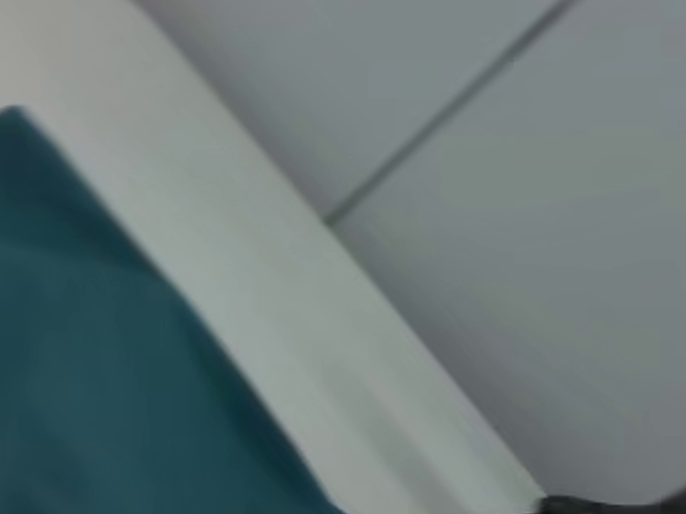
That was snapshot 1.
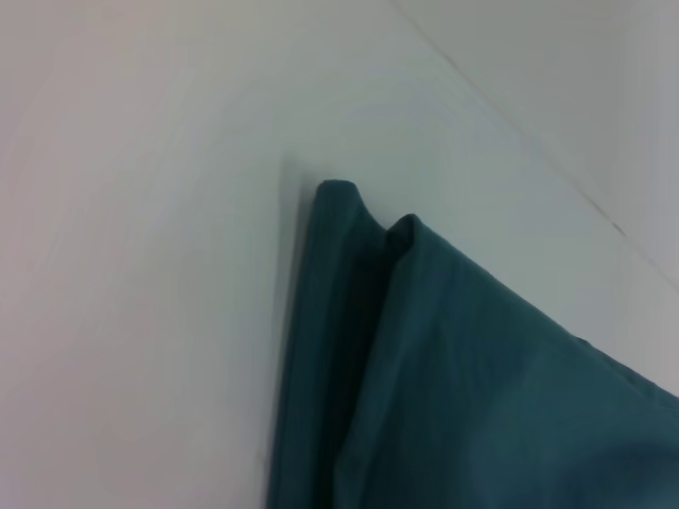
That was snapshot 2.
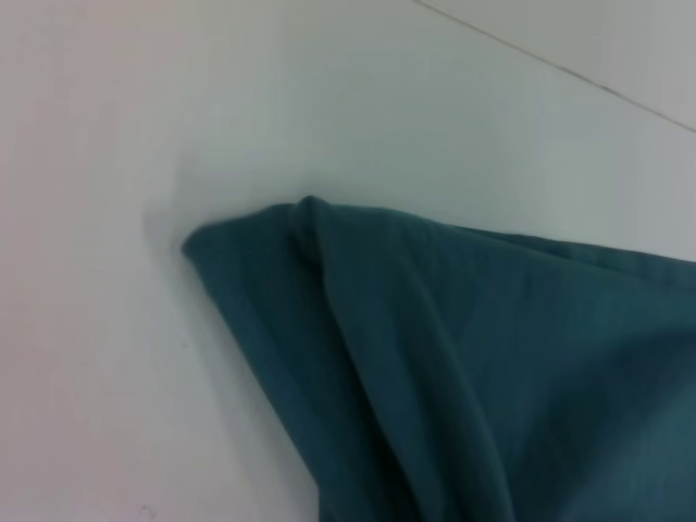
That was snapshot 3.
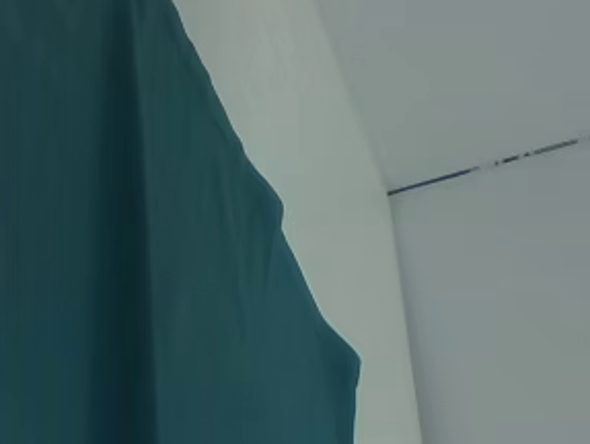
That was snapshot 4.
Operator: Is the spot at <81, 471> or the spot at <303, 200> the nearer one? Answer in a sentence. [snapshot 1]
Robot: The spot at <81, 471> is nearer the lens.
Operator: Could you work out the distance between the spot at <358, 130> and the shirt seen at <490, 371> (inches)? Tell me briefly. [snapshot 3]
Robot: Roughly 4.3 inches in a straight line.
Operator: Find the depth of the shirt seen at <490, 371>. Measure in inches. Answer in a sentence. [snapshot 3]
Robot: Its depth is about 10.3 inches.
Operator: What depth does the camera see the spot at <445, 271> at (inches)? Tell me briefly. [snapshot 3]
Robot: 10.5 inches or so.
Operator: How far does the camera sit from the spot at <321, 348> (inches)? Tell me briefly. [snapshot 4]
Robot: Somewhere near 31.6 inches.
